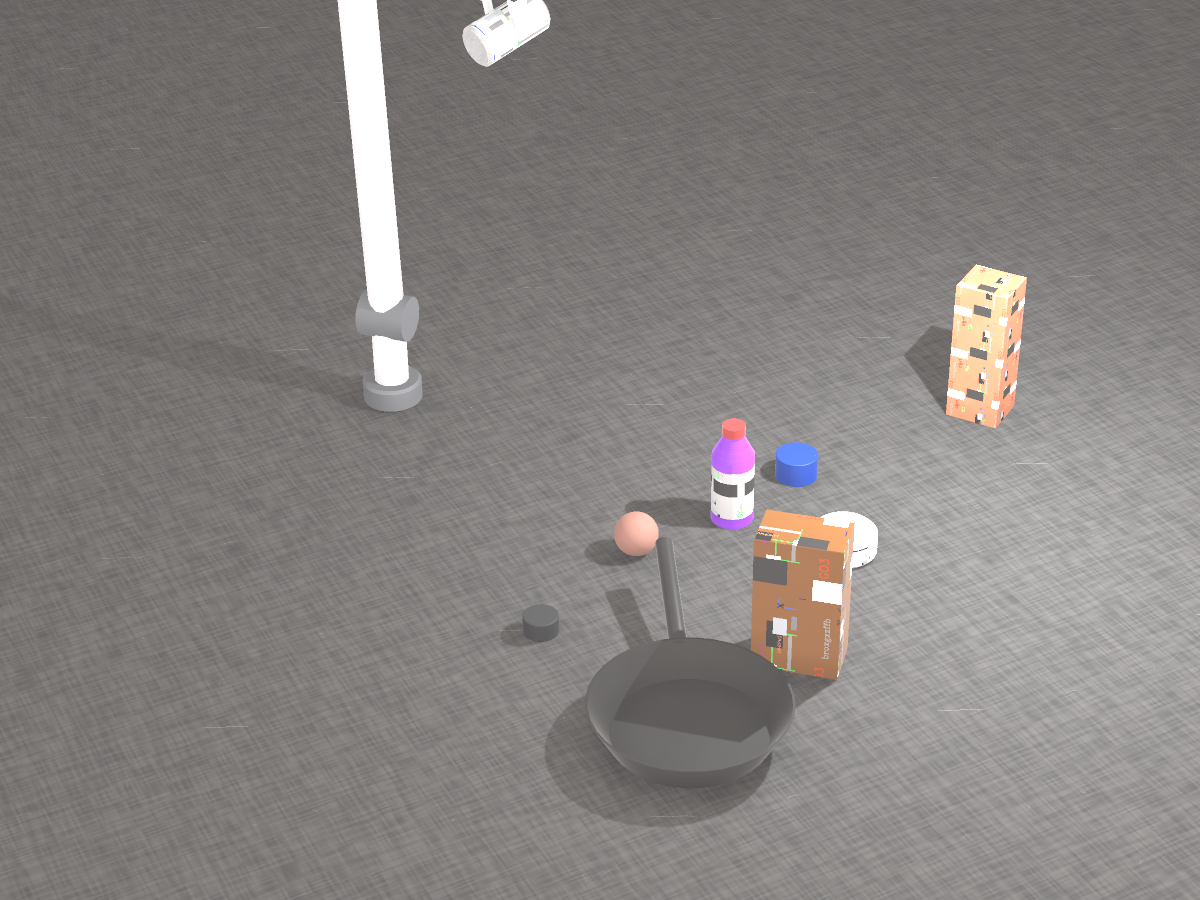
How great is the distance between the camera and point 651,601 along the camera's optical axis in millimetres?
2915

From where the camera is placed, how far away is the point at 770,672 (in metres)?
2.73

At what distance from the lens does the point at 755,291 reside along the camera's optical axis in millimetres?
3564

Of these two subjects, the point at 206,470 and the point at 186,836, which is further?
the point at 206,470

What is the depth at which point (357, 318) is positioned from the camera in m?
3.23

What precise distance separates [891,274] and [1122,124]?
68.7cm

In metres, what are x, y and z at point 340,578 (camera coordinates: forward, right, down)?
(2.963, -0.327, 0.162)

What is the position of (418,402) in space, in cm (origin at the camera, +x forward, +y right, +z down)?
(330.2, -25.5, -6.7)

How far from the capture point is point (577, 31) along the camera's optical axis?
4396 millimetres

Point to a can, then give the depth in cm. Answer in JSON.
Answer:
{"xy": [502, 32], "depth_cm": 345.6}

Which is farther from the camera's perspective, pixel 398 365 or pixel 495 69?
pixel 495 69

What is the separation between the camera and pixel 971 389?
3224 millimetres

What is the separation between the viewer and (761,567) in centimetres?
272.4

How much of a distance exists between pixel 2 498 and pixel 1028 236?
1.63m

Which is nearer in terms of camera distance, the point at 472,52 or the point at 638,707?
the point at 638,707

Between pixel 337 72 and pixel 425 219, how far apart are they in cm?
60.6

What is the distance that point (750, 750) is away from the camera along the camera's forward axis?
2.67 m

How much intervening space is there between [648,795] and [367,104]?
3.251 ft
